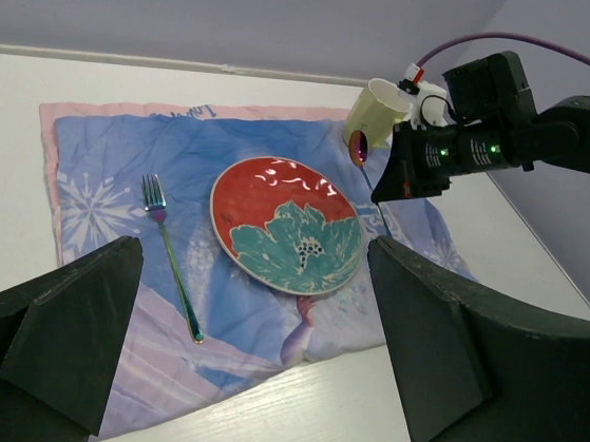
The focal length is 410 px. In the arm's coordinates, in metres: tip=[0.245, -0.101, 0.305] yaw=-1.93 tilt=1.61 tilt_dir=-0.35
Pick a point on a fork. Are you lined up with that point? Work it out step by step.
Fork: pixel (154, 196)
Spot straight below the gripper: (148, 424)
Gap right in the image ≈ -0.039 m
Gap up in the image ≈ 0.246 m
Image right, in the arm's axes = (cos(yaw), sin(yaw)) = (cos(-1.93), sin(-1.93)) = (-0.352, -0.936)
Image up, in the arm's axes = (-sin(yaw), cos(yaw)) = (0.936, -0.352)
Move = gap right × image right + gap up × image up = -0.039 × (-0.352, -0.936) + 0.246 × (0.936, -0.352) = (0.244, -0.050) m
Target = tip + move = (0.245, -0.101) + (0.244, -0.050) = (0.489, -0.151) m
Distance to move = √(0.244² + (-0.050)²) = 0.249 m
Lined up (within 0.02 m)? 0.249 ≥ 0.02, so no
